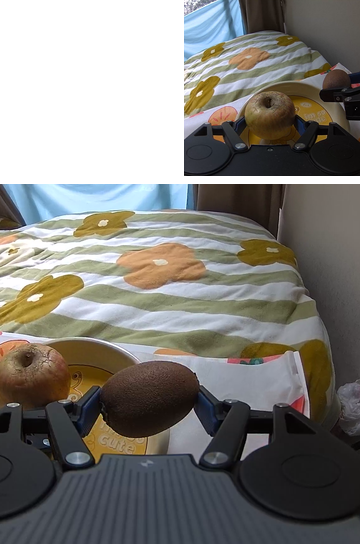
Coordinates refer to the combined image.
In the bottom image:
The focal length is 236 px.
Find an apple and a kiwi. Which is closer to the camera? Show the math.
Apple: pixel (32, 374), depth ≈ 18.1 cm
Kiwi: pixel (149, 398), depth ≈ 11.5 cm
Depths: 11.5 < 18.1
Closer to the camera: kiwi
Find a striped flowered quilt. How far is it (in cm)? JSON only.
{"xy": [143, 292], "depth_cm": 64.0}
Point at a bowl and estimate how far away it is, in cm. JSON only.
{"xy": [92, 345], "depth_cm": 24.4}
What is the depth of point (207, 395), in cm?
11.5
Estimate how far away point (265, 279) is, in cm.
61.0
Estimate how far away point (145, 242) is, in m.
0.834
